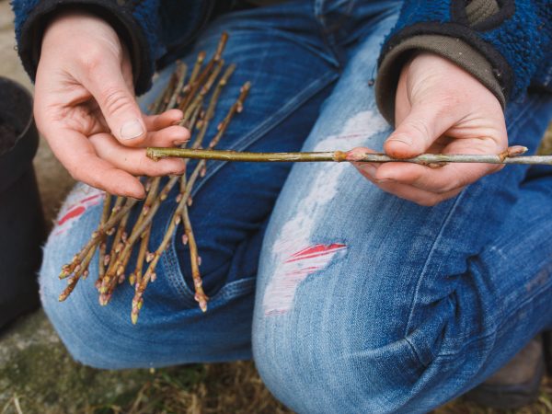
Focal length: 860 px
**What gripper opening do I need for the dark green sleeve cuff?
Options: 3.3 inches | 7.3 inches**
3.3 inches

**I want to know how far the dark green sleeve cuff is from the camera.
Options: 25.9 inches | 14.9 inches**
25.9 inches

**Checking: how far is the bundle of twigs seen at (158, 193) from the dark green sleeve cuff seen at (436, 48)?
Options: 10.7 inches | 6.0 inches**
10.7 inches

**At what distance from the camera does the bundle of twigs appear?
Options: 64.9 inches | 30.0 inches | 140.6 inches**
30.0 inches

